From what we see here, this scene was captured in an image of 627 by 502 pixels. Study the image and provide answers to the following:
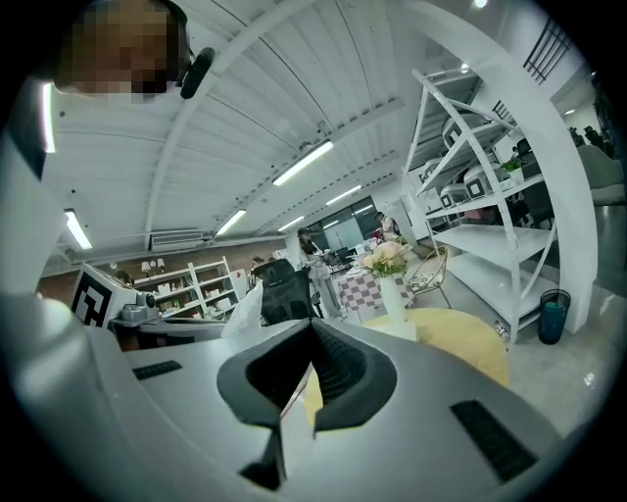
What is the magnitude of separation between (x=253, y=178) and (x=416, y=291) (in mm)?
3155

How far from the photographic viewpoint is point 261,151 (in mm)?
2071

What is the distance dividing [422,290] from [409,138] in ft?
12.67

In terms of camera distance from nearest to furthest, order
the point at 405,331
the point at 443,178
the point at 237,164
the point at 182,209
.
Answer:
the point at 405,331
the point at 443,178
the point at 237,164
the point at 182,209

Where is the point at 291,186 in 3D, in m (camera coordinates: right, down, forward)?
(-0.519, -1.536, 3.557)

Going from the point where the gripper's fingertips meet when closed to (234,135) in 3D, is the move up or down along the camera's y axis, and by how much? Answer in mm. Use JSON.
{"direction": "up", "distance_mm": 1557}

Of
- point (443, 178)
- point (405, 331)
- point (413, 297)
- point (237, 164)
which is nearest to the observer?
point (405, 331)

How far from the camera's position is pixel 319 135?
7.152 ft

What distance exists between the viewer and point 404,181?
4521mm

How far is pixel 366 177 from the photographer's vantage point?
440.4cm

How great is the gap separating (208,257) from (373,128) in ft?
17.97

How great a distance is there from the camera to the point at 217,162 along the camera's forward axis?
1875mm

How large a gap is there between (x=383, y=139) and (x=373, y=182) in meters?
2.29

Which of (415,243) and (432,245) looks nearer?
(432,245)

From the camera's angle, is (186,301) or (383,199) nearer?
(186,301)

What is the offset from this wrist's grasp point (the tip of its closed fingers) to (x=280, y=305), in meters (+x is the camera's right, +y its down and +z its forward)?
(-0.257, 0.434, 1.077)

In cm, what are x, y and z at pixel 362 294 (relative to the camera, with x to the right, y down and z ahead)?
(51.8, 47.8, 142.1)

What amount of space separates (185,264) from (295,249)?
11.523ft

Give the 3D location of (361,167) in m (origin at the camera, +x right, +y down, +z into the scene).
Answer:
(1.428, -2.300, 3.808)

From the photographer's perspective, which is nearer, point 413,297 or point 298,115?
point 413,297

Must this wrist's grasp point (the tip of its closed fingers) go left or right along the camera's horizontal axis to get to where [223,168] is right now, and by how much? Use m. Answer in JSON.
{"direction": "left", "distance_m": 1.445}

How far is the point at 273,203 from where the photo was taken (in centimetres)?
404.6

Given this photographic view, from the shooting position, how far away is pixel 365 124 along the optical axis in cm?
191.0

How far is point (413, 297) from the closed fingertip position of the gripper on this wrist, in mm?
1394

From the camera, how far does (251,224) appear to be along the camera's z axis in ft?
15.79

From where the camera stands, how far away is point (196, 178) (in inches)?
76.98

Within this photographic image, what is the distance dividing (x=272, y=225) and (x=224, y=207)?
2.12 metres
